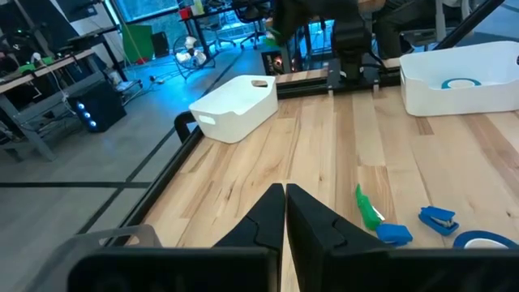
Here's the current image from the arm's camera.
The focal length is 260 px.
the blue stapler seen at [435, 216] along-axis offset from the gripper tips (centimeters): 17
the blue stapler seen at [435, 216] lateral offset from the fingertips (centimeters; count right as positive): 19
